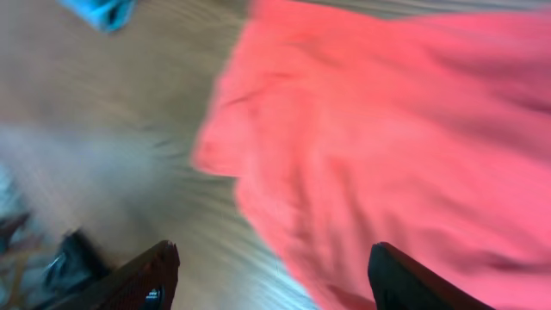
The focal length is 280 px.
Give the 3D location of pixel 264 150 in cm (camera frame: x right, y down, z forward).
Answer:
(-0.8, -0.4, 27.7)

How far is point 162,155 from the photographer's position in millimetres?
349

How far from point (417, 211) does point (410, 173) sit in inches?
1.14

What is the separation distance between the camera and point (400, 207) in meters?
0.217

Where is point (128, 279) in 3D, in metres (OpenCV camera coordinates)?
(-0.034, 0.030, 0.065)

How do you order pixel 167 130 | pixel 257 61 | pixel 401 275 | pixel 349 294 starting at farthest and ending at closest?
pixel 167 130, pixel 257 61, pixel 349 294, pixel 401 275

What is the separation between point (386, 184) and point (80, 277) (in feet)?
1.356

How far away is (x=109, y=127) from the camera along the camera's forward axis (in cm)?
40.7

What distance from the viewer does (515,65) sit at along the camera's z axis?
0.189 metres

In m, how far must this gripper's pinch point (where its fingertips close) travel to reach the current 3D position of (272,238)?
0.180

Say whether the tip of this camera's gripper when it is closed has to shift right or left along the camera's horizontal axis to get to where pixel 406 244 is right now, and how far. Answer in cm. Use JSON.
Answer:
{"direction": "right", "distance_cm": 10.3}

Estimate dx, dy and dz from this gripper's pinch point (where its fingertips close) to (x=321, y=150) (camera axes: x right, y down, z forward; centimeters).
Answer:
(4.4, -3.8, 15.5)

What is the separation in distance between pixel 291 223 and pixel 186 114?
180 millimetres

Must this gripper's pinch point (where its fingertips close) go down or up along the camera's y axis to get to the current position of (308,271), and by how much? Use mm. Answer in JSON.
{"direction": "down", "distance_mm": 70}

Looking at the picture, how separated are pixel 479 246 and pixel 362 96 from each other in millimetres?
140

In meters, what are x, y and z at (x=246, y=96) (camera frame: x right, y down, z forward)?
(-0.027, -0.060, 0.292)

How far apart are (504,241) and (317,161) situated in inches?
5.63

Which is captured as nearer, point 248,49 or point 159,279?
point 159,279

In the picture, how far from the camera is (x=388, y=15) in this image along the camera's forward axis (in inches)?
9.06

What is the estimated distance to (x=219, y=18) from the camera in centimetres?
31.8

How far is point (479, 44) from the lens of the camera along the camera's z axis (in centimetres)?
19.9

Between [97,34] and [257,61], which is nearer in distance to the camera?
[257,61]

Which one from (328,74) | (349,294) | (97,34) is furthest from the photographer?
(97,34)

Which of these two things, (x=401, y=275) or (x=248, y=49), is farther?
(x=248, y=49)

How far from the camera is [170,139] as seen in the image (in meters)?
0.344

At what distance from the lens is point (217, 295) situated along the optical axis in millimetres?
295

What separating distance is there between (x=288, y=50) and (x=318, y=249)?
0.189 m
